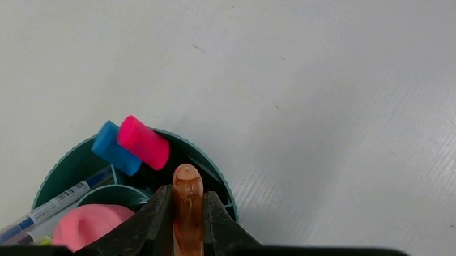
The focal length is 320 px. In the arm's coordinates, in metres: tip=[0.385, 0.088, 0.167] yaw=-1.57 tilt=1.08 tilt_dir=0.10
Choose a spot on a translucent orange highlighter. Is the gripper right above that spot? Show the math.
Translucent orange highlighter: at (188, 185)
Spot straight below the gripper: (188, 197)
Gap right in the image ≈ 0.005 m
Gap up in the image ≈ 0.002 m
Image right, in the arm's axes = (cos(yaw), sin(yaw)) = (cos(-1.57), sin(-1.57)) = (0.001, -1.000)
Image up, in the arm's axes = (-sin(yaw), cos(yaw)) = (1.000, 0.001)
Move = gap right * image right + gap up * image up = 0.005 * (0.001, -1.000) + 0.002 * (1.000, 0.001) = (0.002, -0.005) m
New position = tip + move = (0.385, 0.088) + (0.002, -0.005) = (0.387, 0.083) m
Distance to move = sqrt(0.002^2 + (-0.005)^2) = 0.005 m
Lined up (within 0.02 m)? 0.005 < 0.02, so yes
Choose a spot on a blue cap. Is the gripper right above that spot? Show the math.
Blue cap: at (105, 147)
Spot straight below the gripper: (188, 197)
Gap right in the image ≈ -0.064 m
Gap up in the image ≈ 0.036 m
Image right, in the arm's axes = (cos(yaw), sin(yaw)) = (cos(-1.57), sin(-1.57)) = (0.001, -1.000)
Image up, in the arm's axes = (-sin(yaw), cos(yaw)) = (1.000, 0.001)
Move = gap right * image right + gap up * image up = -0.064 * (0.001, -1.000) + 0.036 * (1.000, 0.001) = (0.036, 0.064) m
New position = tip + move = (0.385, 0.088) + (0.036, 0.064) = (0.421, 0.152) m
Distance to move = sqrt(0.036^2 + 0.064^2) = 0.073 m
Lined up (within 0.02 m)? 0.073 >= 0.02, so no
